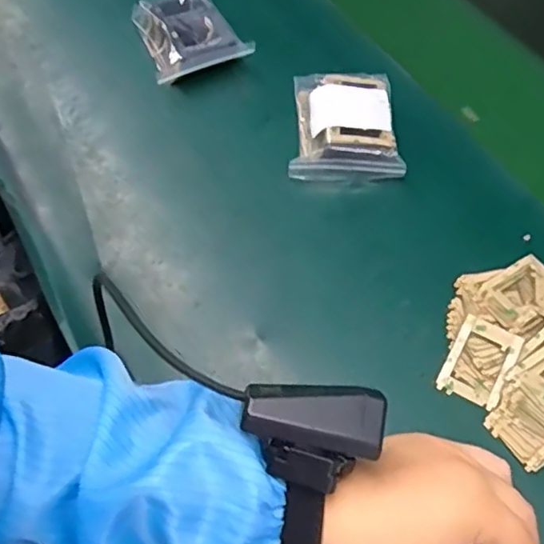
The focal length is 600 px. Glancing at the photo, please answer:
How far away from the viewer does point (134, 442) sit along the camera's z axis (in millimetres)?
296

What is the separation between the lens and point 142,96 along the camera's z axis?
52.5 cm

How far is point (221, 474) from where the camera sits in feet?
0.911

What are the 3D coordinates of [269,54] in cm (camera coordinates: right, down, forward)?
(-0.2, -19.3, 52.8)

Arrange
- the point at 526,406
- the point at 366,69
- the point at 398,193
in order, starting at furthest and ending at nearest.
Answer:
the point at 366,69 → the point at 398,193 → the point at 526,406

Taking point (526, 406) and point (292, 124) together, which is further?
point (292, 124)

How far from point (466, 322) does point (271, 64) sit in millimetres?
285

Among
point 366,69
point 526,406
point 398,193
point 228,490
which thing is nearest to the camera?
point 228,490

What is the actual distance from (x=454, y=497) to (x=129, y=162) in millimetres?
356

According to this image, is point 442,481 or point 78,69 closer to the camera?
point 442,481

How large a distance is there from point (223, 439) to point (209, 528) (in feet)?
0.124

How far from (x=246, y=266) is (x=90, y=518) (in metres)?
0.224

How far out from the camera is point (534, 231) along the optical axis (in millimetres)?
440

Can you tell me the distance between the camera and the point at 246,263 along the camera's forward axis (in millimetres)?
459

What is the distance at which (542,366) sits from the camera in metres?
0.378

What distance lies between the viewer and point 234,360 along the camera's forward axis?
404 millimetres

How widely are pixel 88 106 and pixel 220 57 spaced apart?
0.121 metres

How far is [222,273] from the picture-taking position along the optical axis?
453 mm

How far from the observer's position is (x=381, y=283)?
436 millimetres

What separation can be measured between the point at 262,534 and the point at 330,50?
41.5 cm

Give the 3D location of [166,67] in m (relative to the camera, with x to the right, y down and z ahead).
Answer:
(-0.090, -0.176, 0.519)

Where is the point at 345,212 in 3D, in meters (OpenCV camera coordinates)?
(0.058, -0.048, 0.471)
